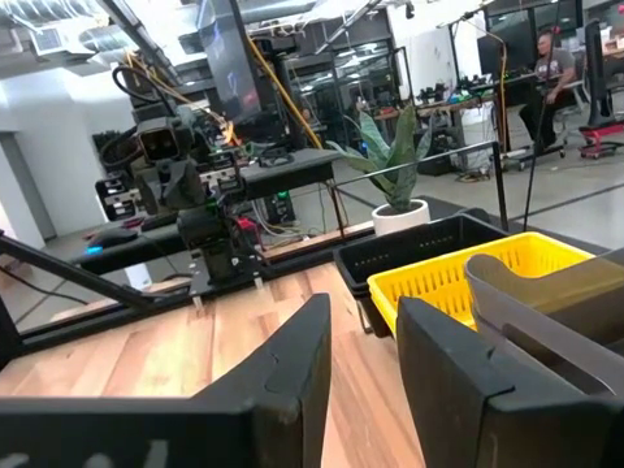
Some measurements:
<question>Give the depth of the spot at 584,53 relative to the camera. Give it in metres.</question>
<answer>Somewhere near 3.89 m.</answer>
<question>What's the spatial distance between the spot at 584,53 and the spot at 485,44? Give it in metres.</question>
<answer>About 0.92 m.</answer>
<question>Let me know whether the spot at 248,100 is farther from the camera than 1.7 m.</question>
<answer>no</answer>
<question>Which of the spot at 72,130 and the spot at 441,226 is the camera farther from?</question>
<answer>The spot at 72,130 lies farther out.</answer>
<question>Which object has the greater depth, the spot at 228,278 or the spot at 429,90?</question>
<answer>The spot at 429,90, it's more distant.</answer>
